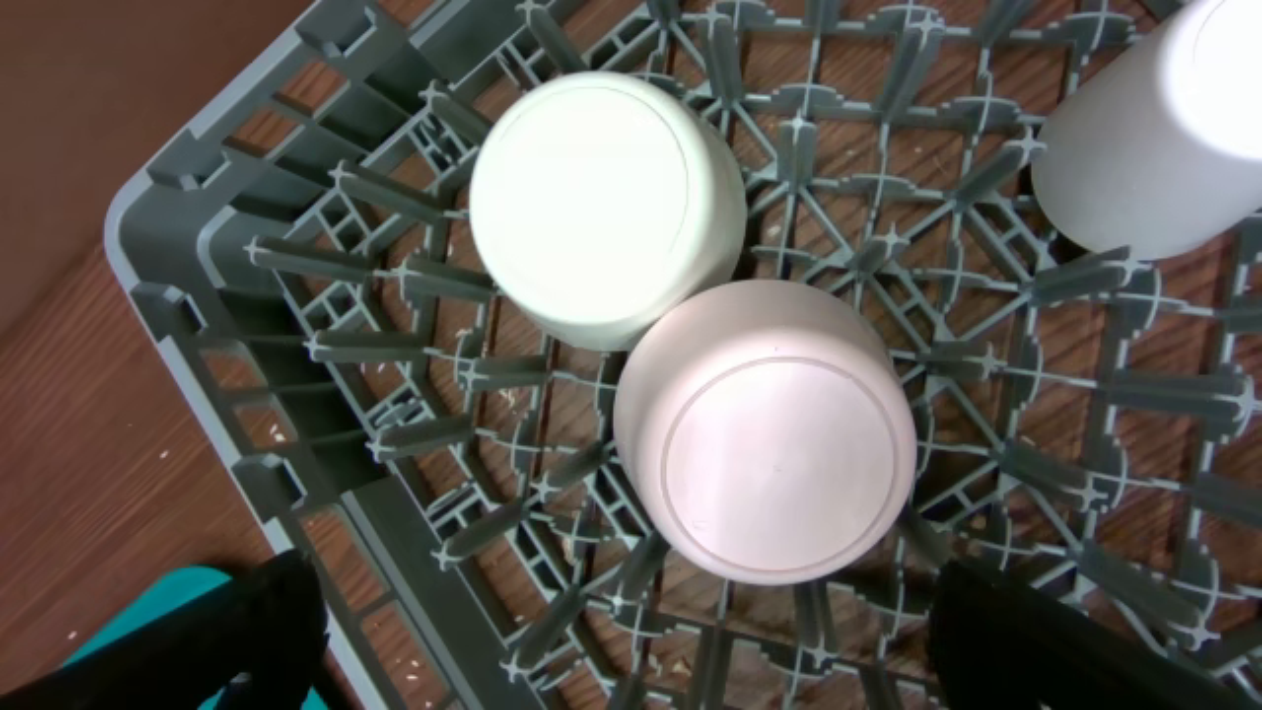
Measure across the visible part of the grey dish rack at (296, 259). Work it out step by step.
True span ≈ 46.1 cm
Edge pixels: (162, 354), (1237, 354)
Span in pixels = 1237 - 162 = 1075 px
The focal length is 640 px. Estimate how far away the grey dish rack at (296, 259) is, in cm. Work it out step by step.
Distance from the camera = focal length × true span / span in pixels = 640 × 46.1 / 1075 = 27.4 cm
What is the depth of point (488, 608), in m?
0.34
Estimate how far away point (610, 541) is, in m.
0.33
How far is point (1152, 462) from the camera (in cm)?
28.0
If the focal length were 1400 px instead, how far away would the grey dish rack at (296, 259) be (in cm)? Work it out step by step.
Distance from the camera = focal length × true span / span in pixels = 1400 × 46.1 / 1075 = 60.0 cm
